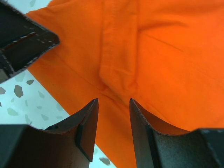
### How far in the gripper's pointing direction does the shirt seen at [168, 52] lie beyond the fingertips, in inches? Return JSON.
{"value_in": 3.7}

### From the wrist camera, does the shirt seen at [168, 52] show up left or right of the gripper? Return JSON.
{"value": "right"}

